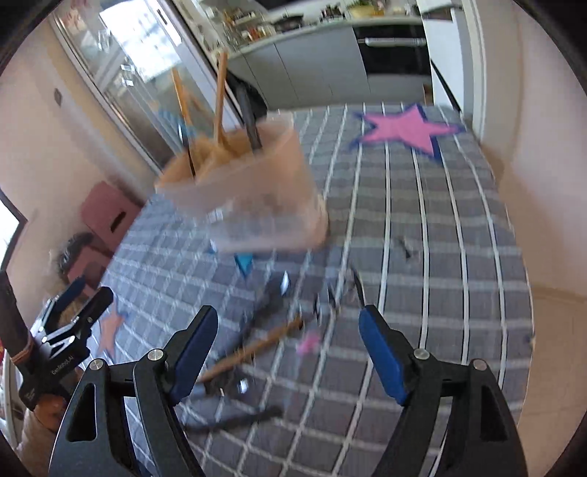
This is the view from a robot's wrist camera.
### How far does the camera sit from the pink star located at <404, 128>?
317 mm.

### So is the spot at pixel <438, 236> further from the camera than 140 mm, would you say? (yes/no)
Yes.

### Straight-line distance, the spot at pixel <256, 305> to the pink star located at <404, 128>?
373 mm.

### Please report the distance between the lens and the spot at pixel <256, 305>.
236 mm.

### Is the distance from the camera to the spot at pixel <141, 356> smaller than the distance from the camera to the spot at pixel <464, 234>? (yes/no)
No.

### Which one's nearer, the spot at pixel <319, 71> or the spot at pixel <288, 368>?
The spot at pixel <288, 368>.

### What's the as-the-crow-flies distance from the spot at pixel <141, 356> to the spot at pixel <319, 71>?
2075 mm.

